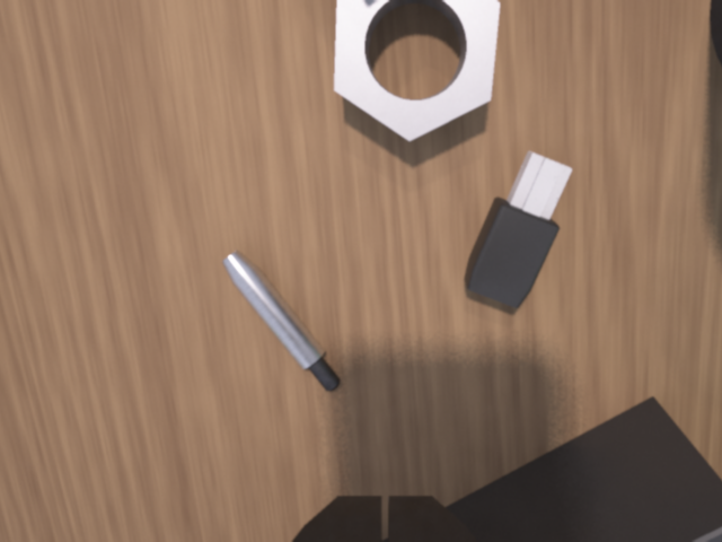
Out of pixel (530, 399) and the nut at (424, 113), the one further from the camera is pixel (530, 399).
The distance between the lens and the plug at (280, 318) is 19.1 centimeters.
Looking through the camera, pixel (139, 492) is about 21.9 centimeters away.
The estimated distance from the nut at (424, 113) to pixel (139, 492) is 15.3 centimeters.
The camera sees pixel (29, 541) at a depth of 22.7 centimeters.
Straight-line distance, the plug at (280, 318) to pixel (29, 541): 12.2 centimeters.
